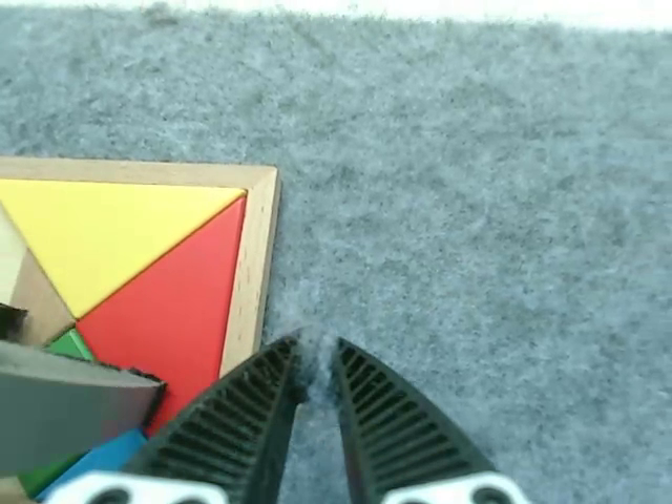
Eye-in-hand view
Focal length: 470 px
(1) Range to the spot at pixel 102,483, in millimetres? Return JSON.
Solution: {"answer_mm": 72}
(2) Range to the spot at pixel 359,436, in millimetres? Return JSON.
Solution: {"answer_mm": 92}
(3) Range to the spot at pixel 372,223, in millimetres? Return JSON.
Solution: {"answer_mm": 169}
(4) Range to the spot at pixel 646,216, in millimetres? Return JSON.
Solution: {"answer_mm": 166}
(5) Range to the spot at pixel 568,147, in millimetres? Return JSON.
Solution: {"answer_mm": 176}
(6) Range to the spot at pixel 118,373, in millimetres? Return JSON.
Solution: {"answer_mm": 133}
